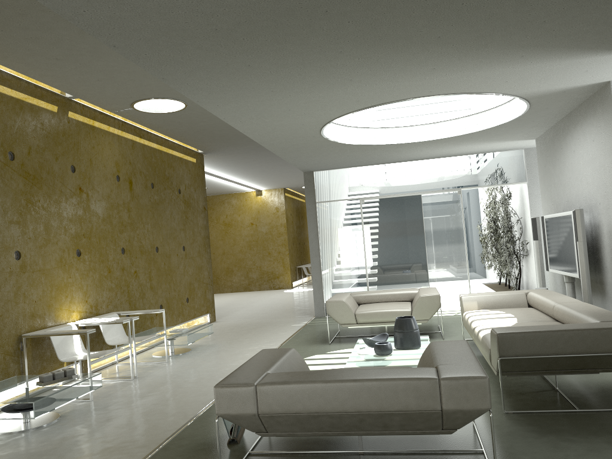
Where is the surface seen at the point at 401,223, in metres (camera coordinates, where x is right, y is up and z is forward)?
(1.71, 0.11, 9.49)

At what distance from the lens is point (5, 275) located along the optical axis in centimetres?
510

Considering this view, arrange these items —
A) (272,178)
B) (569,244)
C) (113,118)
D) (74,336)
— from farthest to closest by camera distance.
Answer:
(272,178) → (113,118) → (569,244) → (74,336)

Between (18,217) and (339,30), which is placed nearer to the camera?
(339,30)

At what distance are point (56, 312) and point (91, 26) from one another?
3.69 meters

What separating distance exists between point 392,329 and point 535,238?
8.16 ft

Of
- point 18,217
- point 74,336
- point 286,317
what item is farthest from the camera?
point 286,317

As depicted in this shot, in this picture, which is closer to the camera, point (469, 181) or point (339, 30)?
point (339, 30)

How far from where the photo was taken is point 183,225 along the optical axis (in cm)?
929

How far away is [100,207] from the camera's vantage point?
6793 millimetres

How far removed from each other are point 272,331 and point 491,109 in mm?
4629

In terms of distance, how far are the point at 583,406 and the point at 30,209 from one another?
5369mm

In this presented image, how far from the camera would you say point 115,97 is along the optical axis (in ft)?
21.2

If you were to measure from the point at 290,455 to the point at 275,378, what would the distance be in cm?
69

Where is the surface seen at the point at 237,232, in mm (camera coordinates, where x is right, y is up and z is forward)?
(-2269, -89, 17573)

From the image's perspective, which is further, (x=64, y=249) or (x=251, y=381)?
(x=64, y=249)

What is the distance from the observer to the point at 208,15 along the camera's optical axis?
312 centimetres

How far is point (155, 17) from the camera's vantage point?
10.1ft

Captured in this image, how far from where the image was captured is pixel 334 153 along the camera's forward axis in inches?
322

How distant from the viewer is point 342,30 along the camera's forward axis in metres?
3.48

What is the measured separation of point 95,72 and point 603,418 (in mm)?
5487

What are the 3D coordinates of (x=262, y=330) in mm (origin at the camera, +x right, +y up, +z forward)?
(-718, -1655, 8658)

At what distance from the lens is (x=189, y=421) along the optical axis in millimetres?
4192
